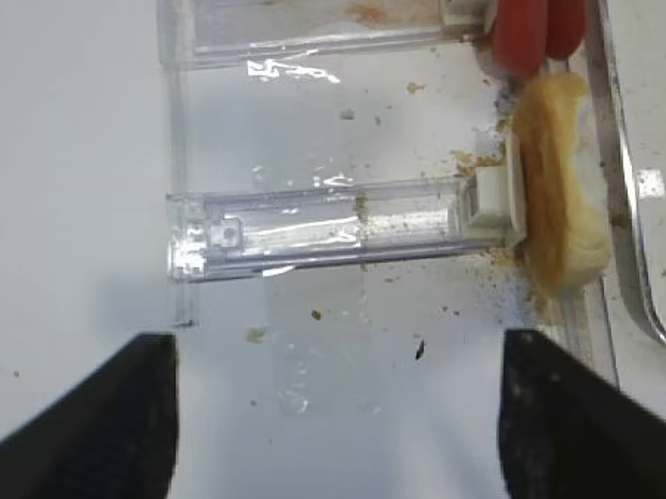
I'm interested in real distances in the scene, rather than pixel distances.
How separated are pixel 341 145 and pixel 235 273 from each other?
0.251ft

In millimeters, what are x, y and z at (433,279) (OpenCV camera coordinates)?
(45, 13, 323)

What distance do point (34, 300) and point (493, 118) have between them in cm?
22.4

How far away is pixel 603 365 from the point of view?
1.034 feet

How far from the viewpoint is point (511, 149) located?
27.2cm

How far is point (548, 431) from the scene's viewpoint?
9.8cm

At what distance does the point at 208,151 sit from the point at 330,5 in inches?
3.59

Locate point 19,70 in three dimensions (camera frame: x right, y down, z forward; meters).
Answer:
(-0.149, -0.085, 0.342)

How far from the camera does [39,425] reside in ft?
0.290

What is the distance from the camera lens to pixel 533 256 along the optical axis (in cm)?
28.5

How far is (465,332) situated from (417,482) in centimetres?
6.6

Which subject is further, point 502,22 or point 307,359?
point 307,359

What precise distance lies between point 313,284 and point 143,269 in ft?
0.252

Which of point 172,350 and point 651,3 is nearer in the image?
point 172,350

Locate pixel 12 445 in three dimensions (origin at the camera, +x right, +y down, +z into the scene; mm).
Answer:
(-36, 22, 84)

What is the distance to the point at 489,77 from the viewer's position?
0.335 meters

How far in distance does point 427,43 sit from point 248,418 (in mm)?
190

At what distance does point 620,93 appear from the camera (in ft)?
1.077

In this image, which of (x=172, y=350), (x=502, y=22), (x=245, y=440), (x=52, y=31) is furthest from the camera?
(x=52, y=31)

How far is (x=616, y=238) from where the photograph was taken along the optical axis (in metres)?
0.324

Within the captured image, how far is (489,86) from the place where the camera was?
335 millimetres

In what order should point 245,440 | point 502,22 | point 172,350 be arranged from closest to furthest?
1. point 172,350
2. point 502,22
3. point 245,440
